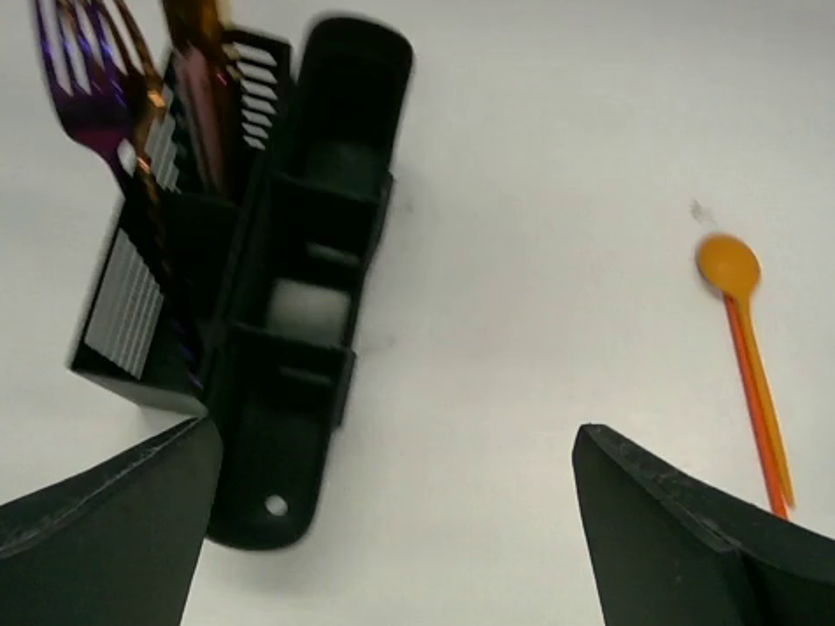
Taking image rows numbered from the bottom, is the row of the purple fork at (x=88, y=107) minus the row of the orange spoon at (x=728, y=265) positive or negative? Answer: Positive.
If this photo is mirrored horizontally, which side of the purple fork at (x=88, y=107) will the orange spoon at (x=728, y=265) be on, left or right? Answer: Left.
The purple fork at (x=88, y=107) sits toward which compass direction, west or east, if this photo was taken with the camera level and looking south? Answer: East.
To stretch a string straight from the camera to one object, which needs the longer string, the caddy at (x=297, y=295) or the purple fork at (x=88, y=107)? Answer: The caddy.
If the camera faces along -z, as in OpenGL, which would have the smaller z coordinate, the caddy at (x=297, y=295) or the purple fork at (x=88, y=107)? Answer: The caddy.
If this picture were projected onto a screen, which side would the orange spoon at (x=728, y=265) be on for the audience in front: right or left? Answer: Right.
